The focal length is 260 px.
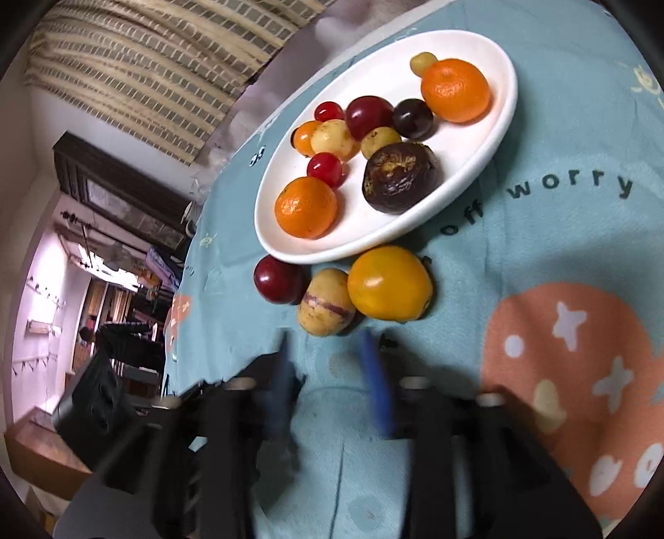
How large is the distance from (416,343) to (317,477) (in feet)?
0.345

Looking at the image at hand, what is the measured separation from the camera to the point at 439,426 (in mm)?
56

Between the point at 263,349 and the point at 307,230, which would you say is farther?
the point at 263,349

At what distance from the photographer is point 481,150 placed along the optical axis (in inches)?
3.30

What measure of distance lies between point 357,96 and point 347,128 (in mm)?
92

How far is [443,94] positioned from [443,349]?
0.140 metres

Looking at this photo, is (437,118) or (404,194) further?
(437,118)

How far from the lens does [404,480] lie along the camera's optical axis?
0.283 ft

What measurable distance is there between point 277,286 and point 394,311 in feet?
0.312

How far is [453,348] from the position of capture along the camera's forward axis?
3.93 inches

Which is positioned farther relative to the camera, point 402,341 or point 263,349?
point 263,349

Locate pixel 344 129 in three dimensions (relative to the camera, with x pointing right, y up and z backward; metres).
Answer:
(0.013, 0.115, -0.185)

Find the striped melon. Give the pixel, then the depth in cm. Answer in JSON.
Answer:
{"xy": [325, 306], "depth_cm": 13.2}

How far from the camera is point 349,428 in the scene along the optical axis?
4.78 inches

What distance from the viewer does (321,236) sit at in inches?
7.32

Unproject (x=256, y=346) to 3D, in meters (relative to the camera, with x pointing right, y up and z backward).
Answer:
(-0.065, -0.068, -0.217)

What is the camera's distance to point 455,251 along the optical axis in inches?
4.48

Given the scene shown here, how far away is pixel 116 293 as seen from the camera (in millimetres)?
3167
